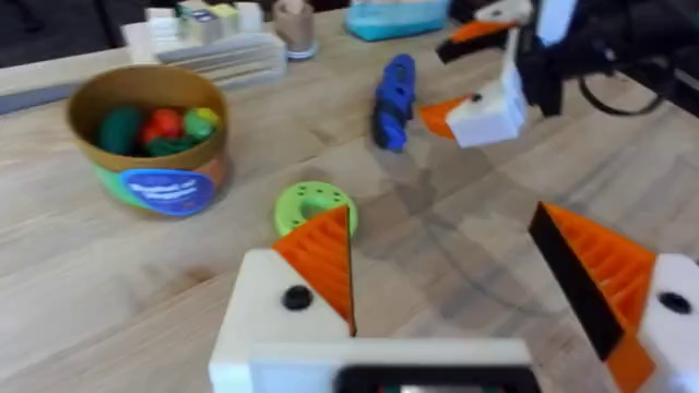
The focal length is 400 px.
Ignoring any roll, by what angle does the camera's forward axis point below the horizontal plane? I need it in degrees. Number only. 49
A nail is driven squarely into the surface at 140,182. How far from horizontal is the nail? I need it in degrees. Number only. 6
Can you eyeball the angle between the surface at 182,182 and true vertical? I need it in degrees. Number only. 7
